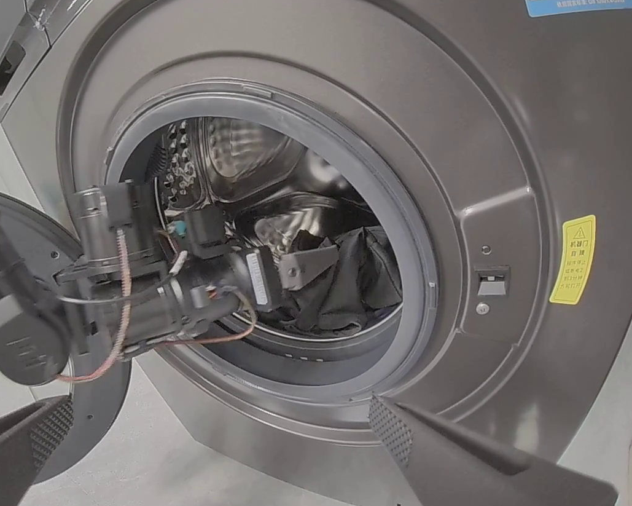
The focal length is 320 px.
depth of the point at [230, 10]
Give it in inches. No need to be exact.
6
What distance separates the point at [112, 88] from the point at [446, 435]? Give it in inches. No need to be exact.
11
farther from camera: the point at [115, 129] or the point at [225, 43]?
point at [115, 129]
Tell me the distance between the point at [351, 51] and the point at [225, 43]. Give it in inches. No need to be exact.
3
